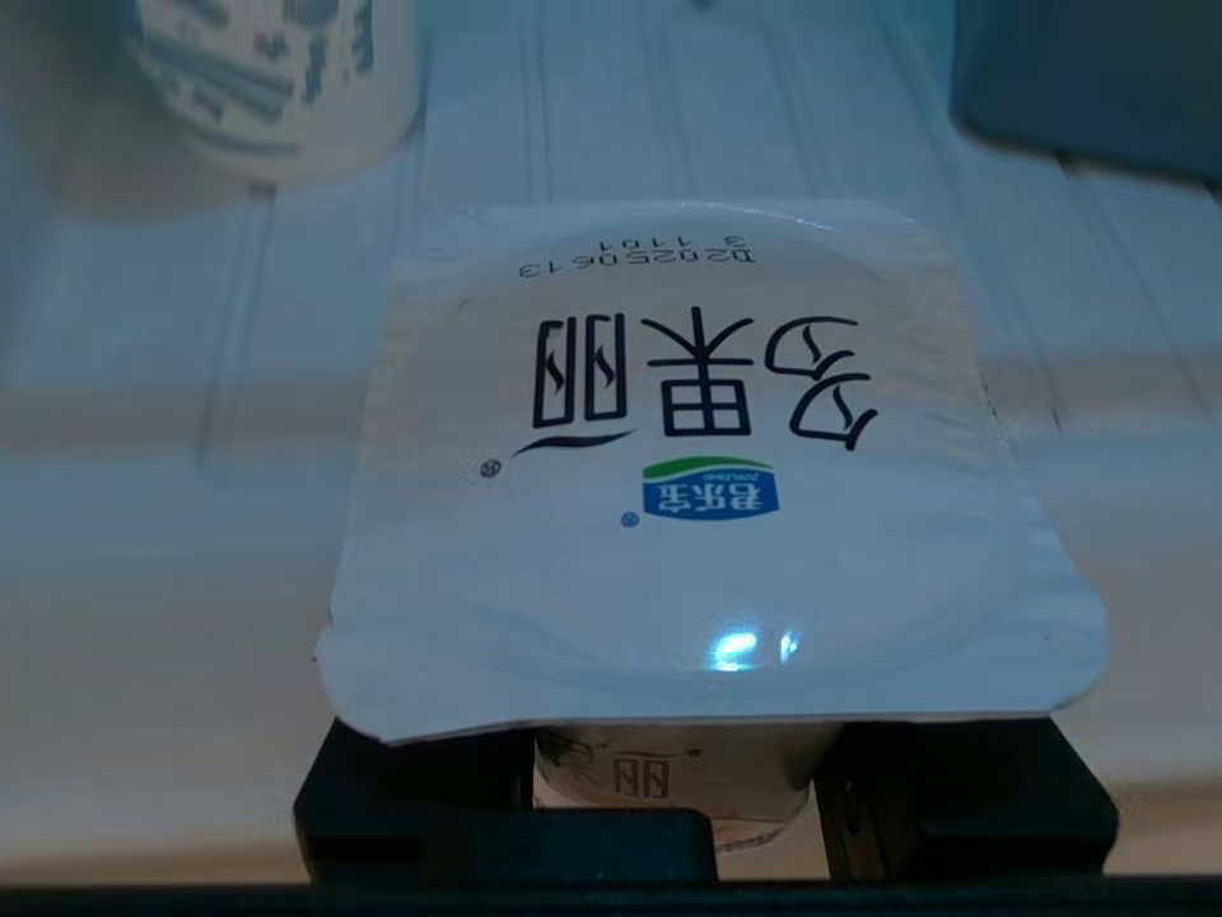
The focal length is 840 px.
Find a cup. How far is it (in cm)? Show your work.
Position in the image: (283, 74)
Endpoints: (158, 89), (418, 89)
Span in the image = 418 - 158 = 260 px
Real span ≈ 6.7 cm
Distance from the camera = focal length · real span / span in the image = 840 · 6.7 / 260 = 21.6 cm
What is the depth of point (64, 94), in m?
0.23
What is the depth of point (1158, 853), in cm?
15.4
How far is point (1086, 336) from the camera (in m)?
0.21
